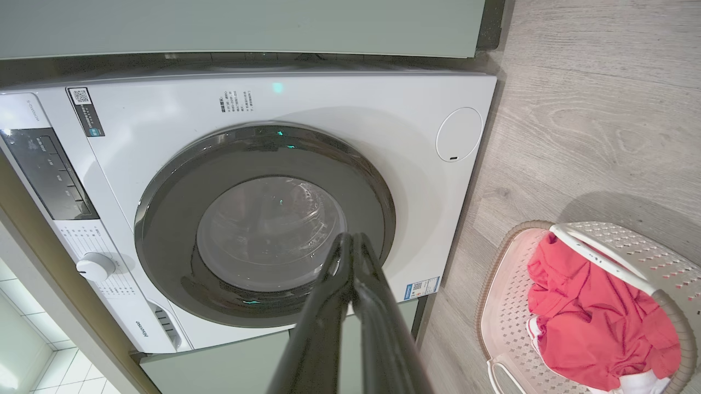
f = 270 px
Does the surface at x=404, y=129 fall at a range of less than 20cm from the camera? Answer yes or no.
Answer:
No
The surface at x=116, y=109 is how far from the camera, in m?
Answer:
0.387m
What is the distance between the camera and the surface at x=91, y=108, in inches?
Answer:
14.9in
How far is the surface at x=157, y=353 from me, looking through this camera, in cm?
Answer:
64.8cm
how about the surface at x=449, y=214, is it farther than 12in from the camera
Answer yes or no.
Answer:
Yes
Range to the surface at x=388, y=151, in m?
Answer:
0.534m
